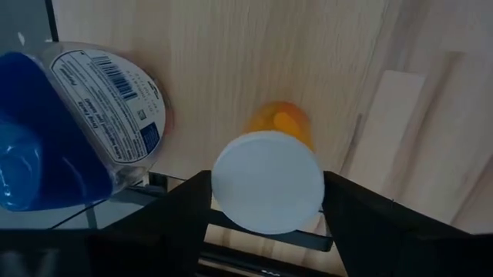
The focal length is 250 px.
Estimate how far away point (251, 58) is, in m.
0.14
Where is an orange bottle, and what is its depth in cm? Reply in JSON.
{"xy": [269, 173], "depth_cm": 9.1}
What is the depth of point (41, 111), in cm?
8.8
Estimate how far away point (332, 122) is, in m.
0.15
